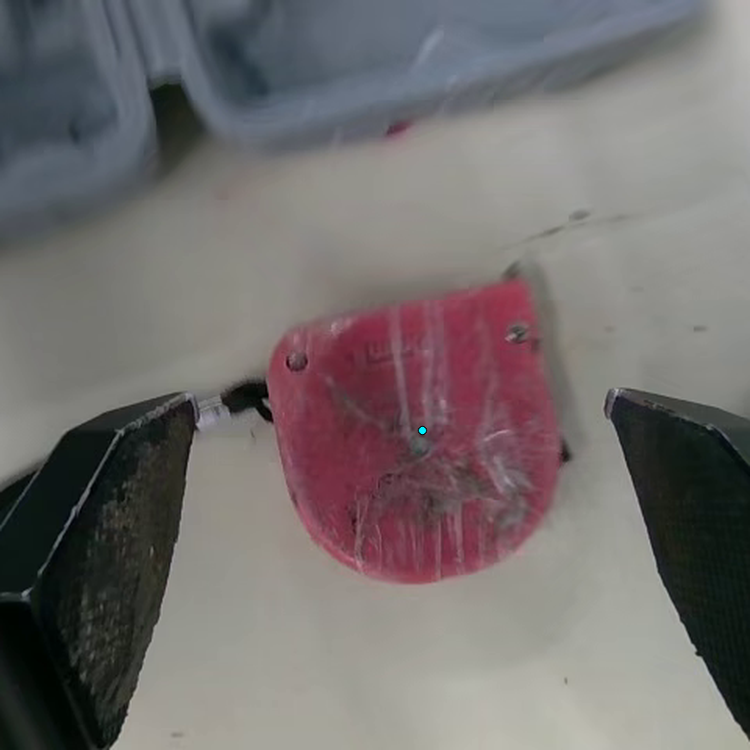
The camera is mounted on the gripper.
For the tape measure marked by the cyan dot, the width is 0.052 m.
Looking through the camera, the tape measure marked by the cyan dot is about 0.115 m away.
